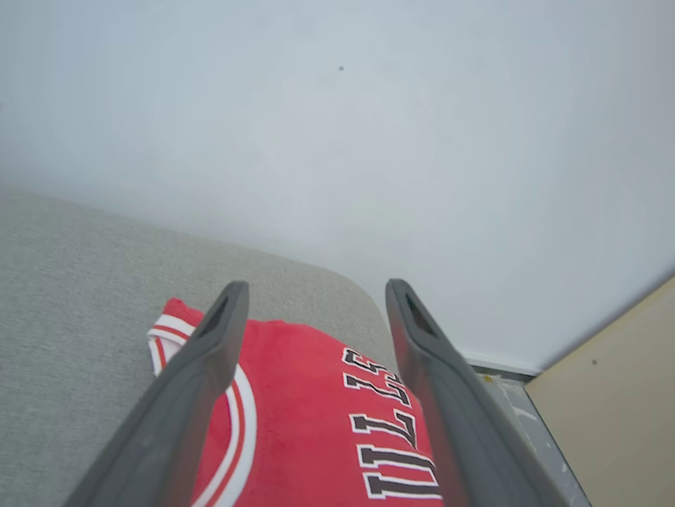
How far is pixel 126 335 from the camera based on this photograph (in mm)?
242

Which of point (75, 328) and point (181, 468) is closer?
point (181, 468)

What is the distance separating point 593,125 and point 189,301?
0.640 metres

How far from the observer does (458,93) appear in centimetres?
49.6

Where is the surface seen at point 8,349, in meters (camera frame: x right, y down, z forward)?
(-0.203, 0.059, 0.196)

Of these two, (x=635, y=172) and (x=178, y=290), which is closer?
(x=178, y=290)

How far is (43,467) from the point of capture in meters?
0.165

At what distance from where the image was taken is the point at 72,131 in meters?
0.443

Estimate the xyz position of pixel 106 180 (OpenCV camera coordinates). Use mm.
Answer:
(-331, -104, 489)

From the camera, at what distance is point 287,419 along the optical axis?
0.201 meters

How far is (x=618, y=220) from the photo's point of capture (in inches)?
27.44

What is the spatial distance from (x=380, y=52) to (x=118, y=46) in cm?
30.9

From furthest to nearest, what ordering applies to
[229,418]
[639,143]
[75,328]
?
[639,143]
[75,328]
[229,418]

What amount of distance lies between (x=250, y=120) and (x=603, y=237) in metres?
0.724

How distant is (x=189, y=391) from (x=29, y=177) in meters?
0.579

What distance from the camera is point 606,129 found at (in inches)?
22.23

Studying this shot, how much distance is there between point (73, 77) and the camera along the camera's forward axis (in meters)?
0.410

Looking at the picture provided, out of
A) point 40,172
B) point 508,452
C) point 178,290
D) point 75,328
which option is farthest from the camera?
point 40,172

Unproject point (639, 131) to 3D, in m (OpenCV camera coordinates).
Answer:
(0.492, -0.199, 0.574)

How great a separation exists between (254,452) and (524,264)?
2.325ft

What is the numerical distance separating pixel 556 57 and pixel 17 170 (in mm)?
751

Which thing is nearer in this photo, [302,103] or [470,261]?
[302,103]

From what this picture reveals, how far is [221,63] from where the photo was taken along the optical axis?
428 millimetres
